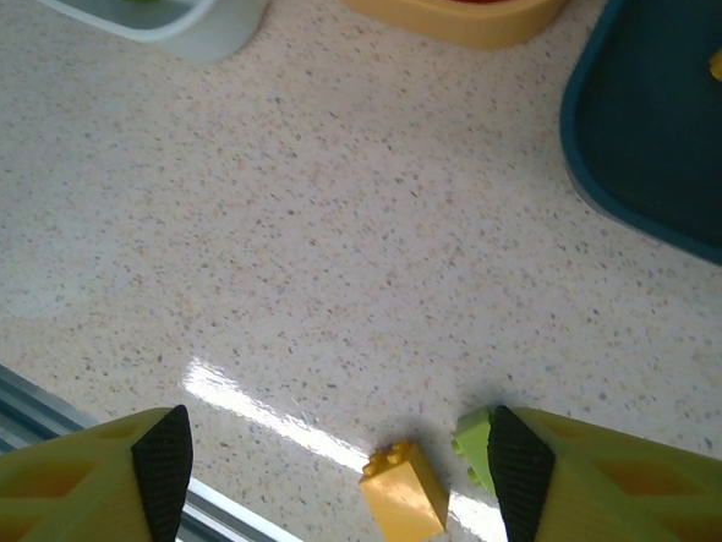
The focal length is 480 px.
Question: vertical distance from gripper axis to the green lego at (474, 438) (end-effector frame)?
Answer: Down 11.6 cm

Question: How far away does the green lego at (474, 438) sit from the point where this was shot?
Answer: 23.8 cm

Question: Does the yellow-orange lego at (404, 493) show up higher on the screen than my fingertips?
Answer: No

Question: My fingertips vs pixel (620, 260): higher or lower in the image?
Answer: Lower

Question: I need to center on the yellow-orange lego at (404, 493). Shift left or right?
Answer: Right

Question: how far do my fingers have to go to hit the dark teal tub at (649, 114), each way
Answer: Right 16.2 cm / up 2.8 cm / forward 18.4 cm

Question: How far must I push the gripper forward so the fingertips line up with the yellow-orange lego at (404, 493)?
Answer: 9.8 cm

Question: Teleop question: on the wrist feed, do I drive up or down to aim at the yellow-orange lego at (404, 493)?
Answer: Down

